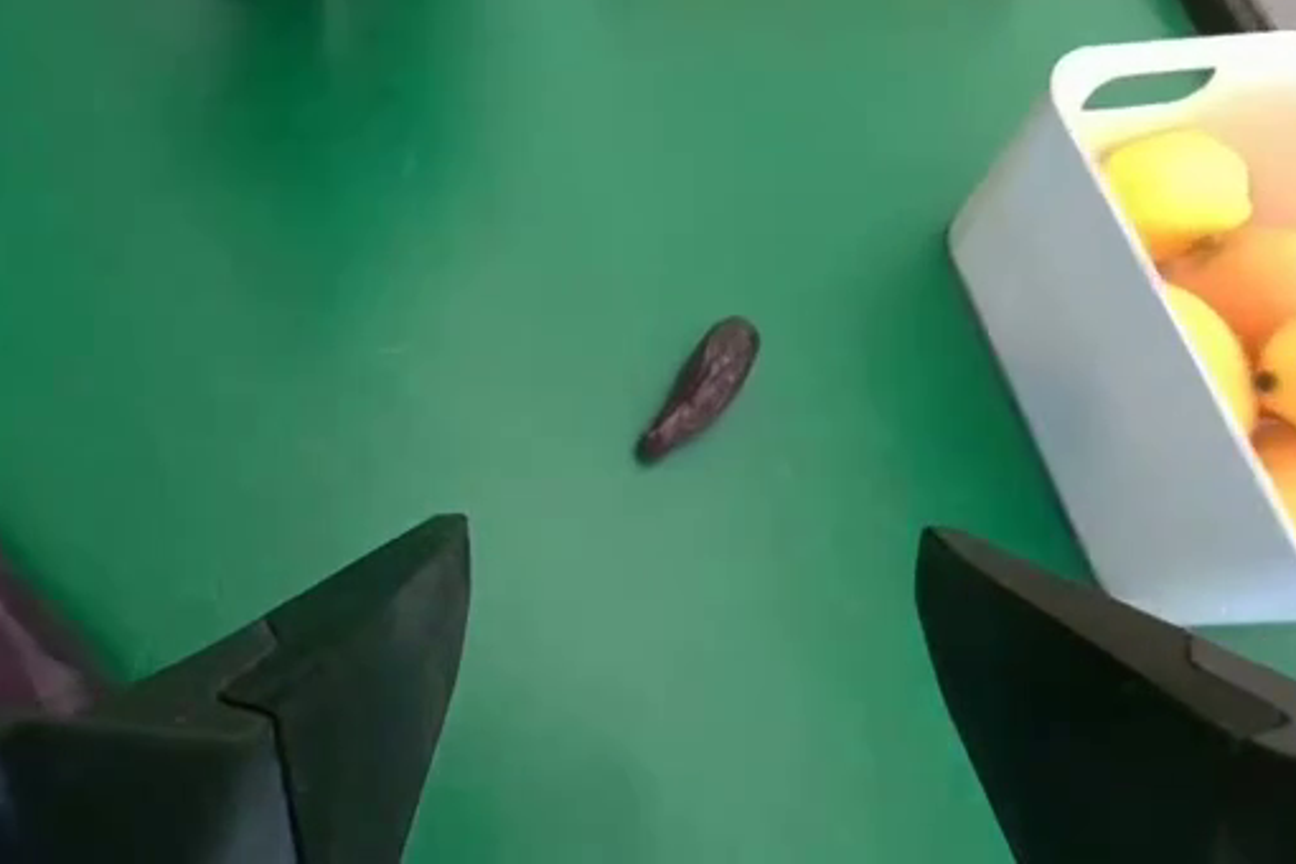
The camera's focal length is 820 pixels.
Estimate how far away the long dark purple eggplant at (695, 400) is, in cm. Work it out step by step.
True size ≈ 5.7 cm
Edge pixels: (657, 459), (748, 321)
Apparent size = √((748 - 657)² + (459 - 321)²) = 165 px
Depth = focal length · true size / apparent size = 820 · 5.7 / 165 = 28.3 cm
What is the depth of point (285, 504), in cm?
24.7
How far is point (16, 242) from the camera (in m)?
0.263
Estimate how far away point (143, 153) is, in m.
0.283
